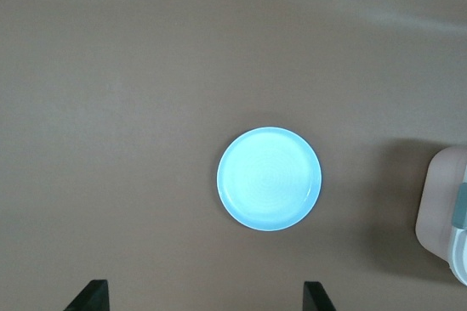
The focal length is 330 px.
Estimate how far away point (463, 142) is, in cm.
60.6
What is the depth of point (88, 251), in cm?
61.2
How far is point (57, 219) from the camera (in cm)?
60.7
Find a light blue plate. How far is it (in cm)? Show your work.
Pixel: (270, 173)
Endpoints: (217, 178), (321, 178)
Apparent size = 321 - 217 = 104 px
True size ≈ 18.6 cm
Depth = focal length · true size / apparent size = 330 · 18.6 / 104 = 59.0 cm
